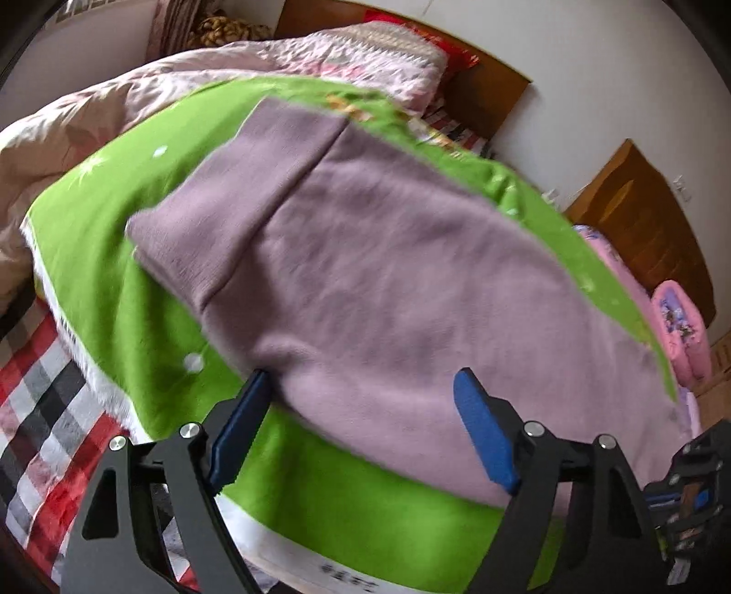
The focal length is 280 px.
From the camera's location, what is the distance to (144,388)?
0.095m

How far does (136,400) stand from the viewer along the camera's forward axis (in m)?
0.092

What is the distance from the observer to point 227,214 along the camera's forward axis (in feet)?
0.397

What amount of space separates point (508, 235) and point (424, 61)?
1.053m

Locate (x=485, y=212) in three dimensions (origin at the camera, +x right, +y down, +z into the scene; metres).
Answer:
(0.082, -0.059, 0.172)

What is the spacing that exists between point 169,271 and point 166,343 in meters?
0.033

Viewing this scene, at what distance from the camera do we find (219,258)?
111 millimetres

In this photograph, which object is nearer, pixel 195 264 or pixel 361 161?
pixel 195 264

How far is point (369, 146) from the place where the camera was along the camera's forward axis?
0.520 feet

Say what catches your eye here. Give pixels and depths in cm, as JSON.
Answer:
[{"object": "soft mauve knitted pants", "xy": [393, 274], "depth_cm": 14.0}]

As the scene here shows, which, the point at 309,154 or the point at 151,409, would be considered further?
the point at 309,154

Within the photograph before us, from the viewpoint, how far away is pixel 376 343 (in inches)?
4.83

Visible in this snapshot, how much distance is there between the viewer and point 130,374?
9.5 cm

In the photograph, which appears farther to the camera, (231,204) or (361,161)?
(361,161)

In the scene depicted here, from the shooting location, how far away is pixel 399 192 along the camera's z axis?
0.156 m

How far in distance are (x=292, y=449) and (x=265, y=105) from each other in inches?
8.03

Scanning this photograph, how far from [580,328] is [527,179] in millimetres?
1461

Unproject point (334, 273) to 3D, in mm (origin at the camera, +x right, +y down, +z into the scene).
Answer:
(-13, -12, 130)
